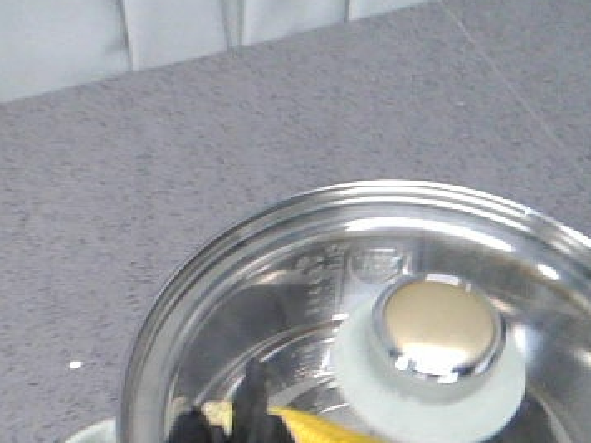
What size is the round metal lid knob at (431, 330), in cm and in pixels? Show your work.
True size ≈ 4.1 cm
Edge pixels: (386, 347), (494, 309)
Apparent size = √((494 − 386)² + (347 − 309)²) = 114 px
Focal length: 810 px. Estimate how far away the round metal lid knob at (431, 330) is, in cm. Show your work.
Distance from the camera = focal length × true size / apparent size = 810 × 4.1 / 114 = 29.1 cm
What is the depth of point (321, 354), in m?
0.439
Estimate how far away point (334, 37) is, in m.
0.690
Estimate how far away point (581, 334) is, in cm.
36.9
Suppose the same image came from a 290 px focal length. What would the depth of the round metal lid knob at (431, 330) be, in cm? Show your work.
Distance from the camera = focal length × true size / apparent size = 290 × 4.1 / 114 = 10.4 cm
